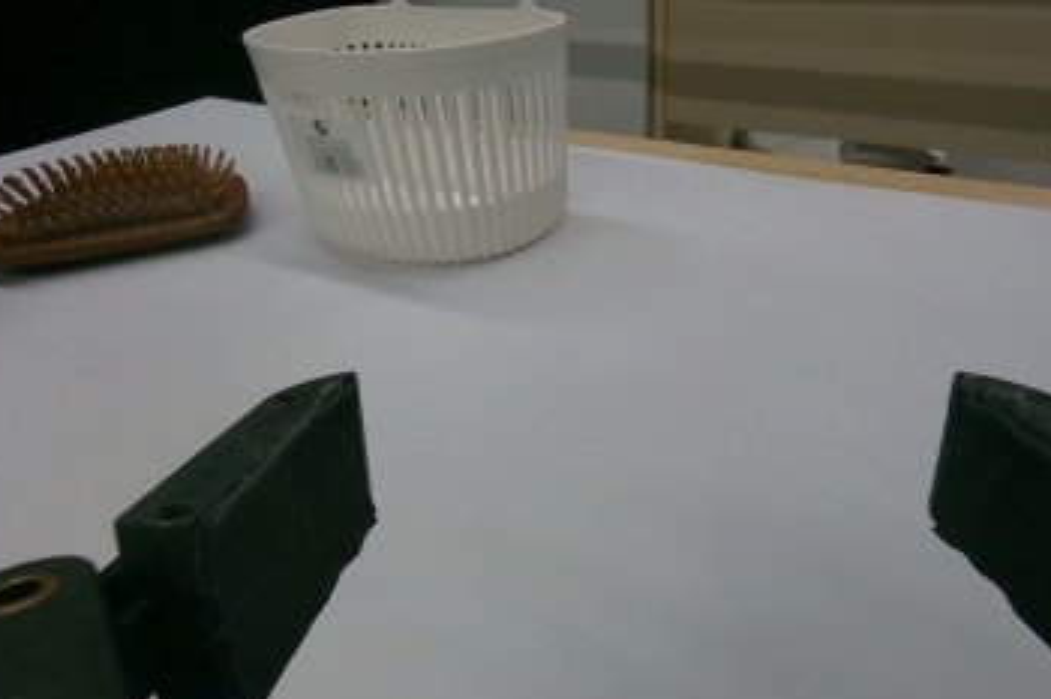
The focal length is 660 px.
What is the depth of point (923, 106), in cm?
125.7
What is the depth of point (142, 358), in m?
0.268
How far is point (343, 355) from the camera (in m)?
0.263
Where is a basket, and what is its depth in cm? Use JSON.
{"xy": [412, 91], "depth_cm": 26.7}
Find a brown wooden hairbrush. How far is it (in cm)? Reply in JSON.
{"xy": [124, 202], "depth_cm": 34.8}
